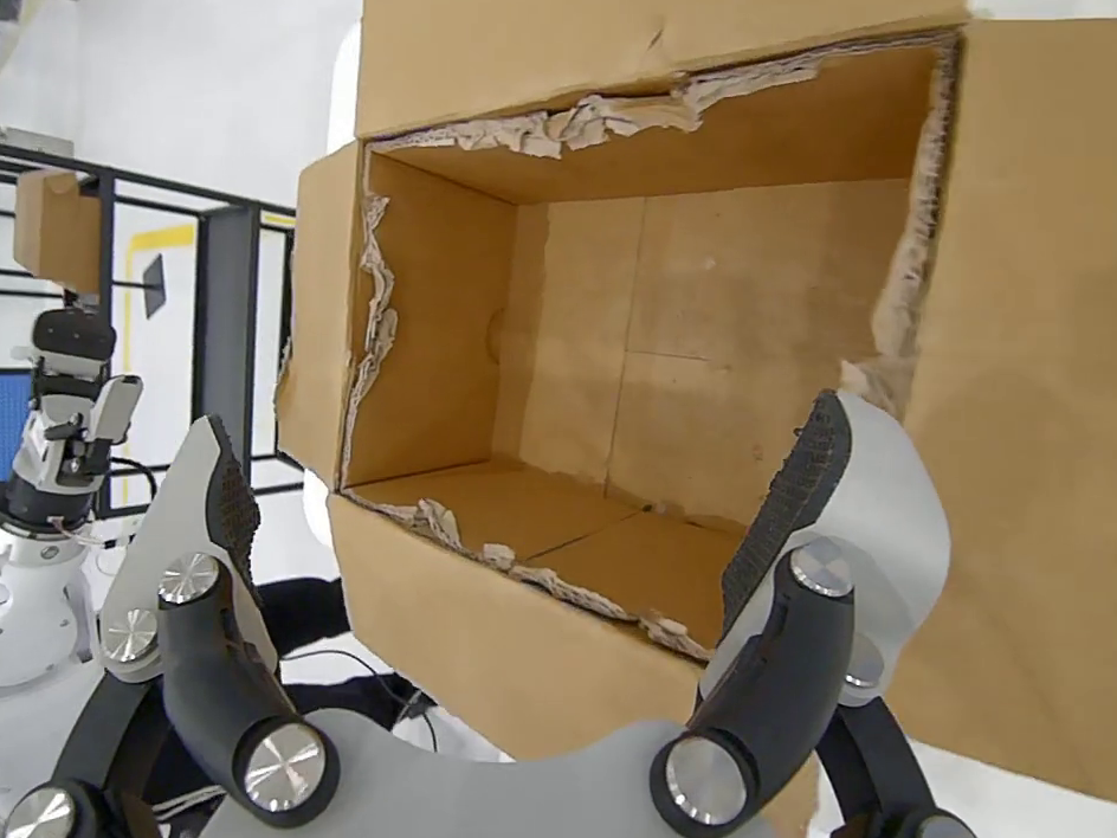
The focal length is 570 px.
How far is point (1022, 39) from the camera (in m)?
0.15
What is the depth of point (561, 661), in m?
0.27
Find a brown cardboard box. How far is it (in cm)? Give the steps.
Pixel: (57, 231)
Edges: (56, 171), (56, 283)
Apparent span = 283 − 171 = 112 px
Actual span ≈ 22.0 cm
Depth = focal length × actual span / apparent span = 570 × 22.0 / 112 = 112.0 cm
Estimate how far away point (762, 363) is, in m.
0.34
